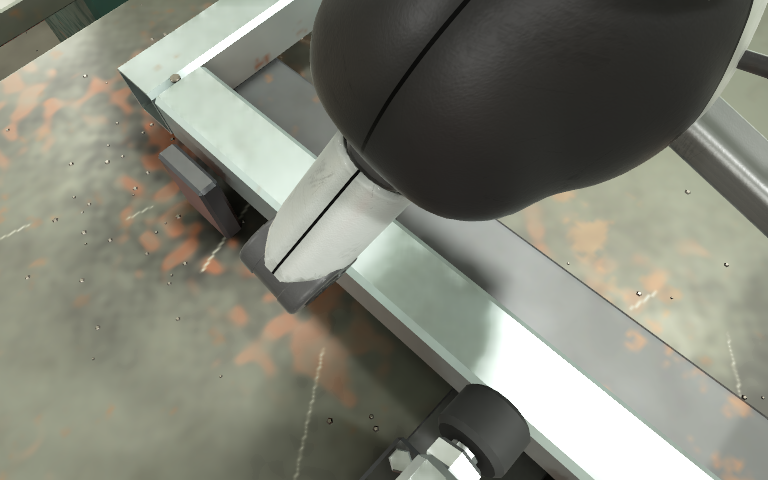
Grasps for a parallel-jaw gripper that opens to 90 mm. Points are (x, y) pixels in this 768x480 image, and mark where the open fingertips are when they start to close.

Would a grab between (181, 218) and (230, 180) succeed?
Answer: Yes

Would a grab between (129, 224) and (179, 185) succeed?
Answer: No

